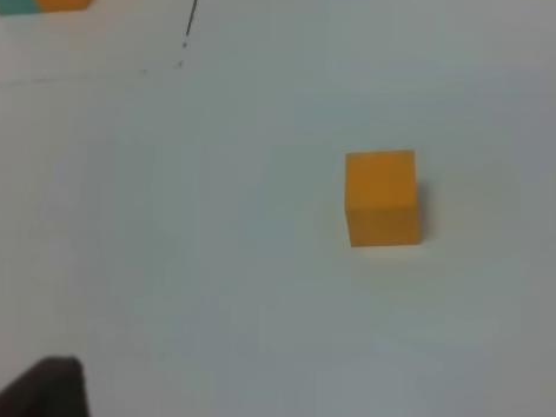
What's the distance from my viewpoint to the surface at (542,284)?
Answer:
38.6 centimeters
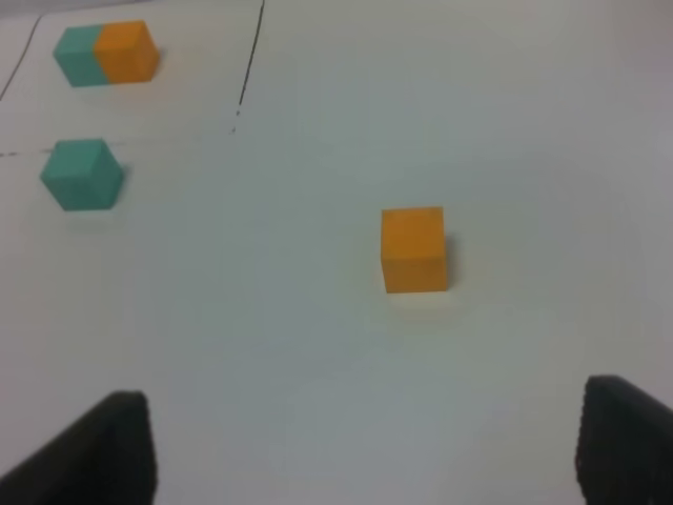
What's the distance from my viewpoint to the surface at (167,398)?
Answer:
39.2 centimeters
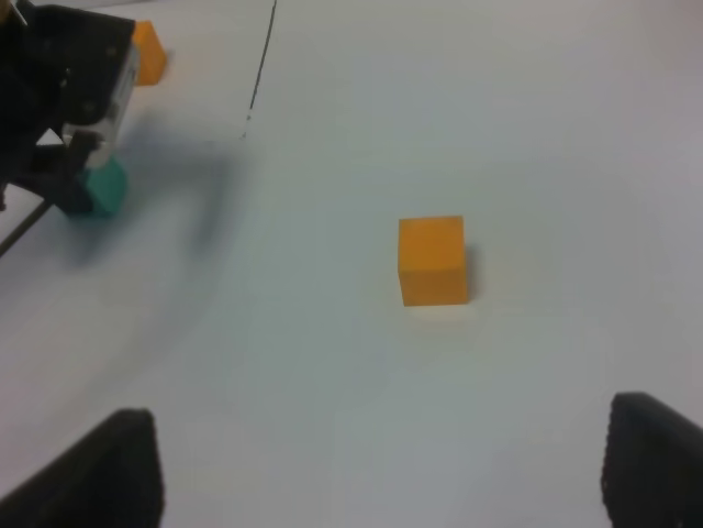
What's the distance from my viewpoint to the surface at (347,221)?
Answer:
47.1 centimeters
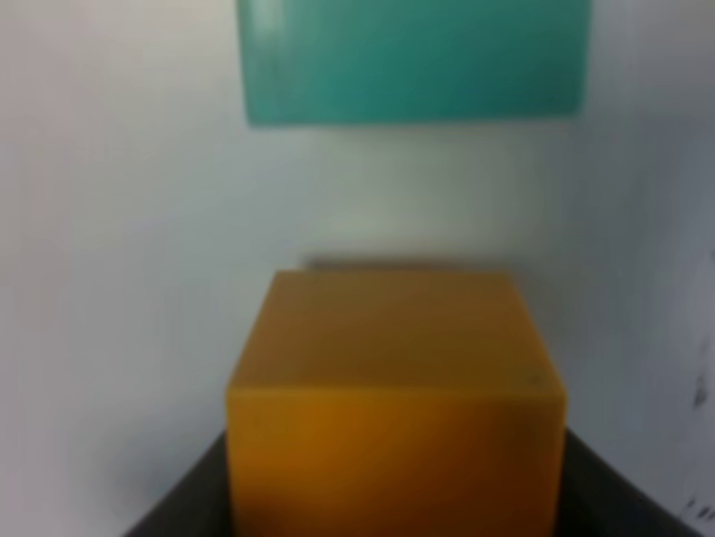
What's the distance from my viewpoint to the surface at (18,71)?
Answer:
11.0 centimeters
